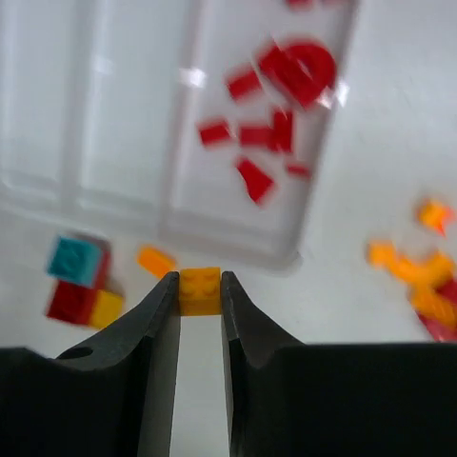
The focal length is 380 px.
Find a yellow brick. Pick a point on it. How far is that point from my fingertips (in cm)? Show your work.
Where the fingertips would meet: pixel (201, 280), depth ≈ 14.9 cm
Yellow brick: pixel (199, 283), depth ≈ 13.8 cm
Forward = object depth - fingertip depth = 13.8 - 14.9 = -1.1 cm
Right of the fingertips ≈ -0.1 cm
Down from the fingertips ≈ 0.0 cm
Straight-line distance = √(forward² + right² + down²) = √((-1.1)² + (-0.1)² + 0.0²) = 1.1 cm
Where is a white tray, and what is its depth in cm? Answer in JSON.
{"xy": [83, 109], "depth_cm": 29.3}
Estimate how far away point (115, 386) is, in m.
0.045
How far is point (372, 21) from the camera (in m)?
0.239
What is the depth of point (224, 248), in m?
0.297
